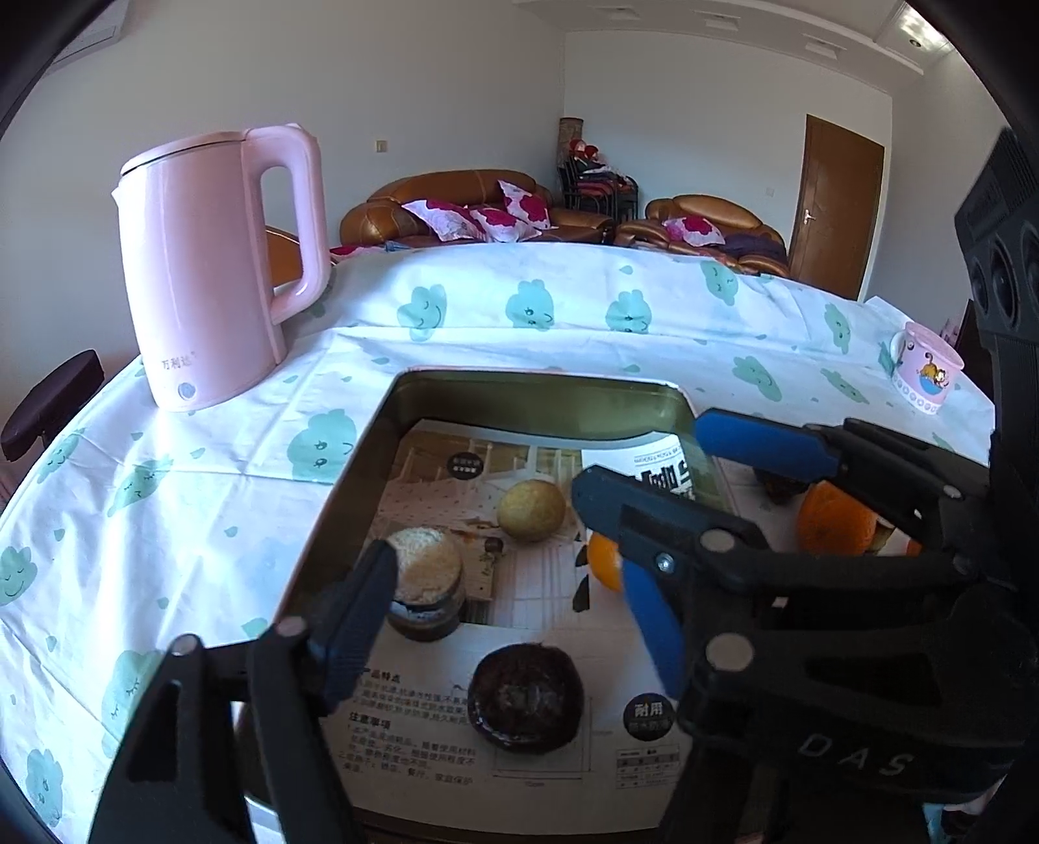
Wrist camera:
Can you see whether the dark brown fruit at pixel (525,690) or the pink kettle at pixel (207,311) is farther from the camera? Probably the pink kettle.
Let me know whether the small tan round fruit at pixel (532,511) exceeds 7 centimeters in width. no
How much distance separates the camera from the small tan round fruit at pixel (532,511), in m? Roughly 0.161 meters.
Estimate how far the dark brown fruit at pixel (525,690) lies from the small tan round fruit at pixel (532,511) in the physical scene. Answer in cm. About 7.5 centimeters, straight-line.
